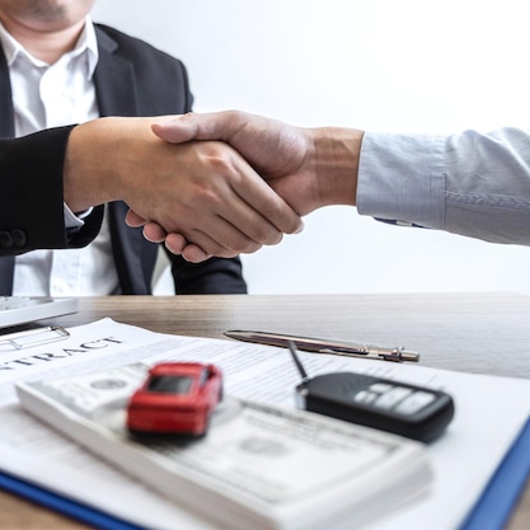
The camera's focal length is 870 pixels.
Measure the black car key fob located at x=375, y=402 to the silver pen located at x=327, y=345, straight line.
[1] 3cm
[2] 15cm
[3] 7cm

2

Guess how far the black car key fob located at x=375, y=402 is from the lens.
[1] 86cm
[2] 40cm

2

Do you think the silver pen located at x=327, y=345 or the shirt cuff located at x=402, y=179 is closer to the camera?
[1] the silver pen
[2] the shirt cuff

1

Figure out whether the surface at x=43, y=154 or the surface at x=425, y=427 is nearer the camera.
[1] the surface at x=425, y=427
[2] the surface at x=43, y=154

1

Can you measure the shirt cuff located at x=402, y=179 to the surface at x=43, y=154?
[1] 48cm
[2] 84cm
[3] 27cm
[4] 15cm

3

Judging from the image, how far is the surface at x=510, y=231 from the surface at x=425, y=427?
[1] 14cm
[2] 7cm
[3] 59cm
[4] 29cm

4

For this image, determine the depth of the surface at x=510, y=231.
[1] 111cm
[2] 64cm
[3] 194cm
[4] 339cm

2

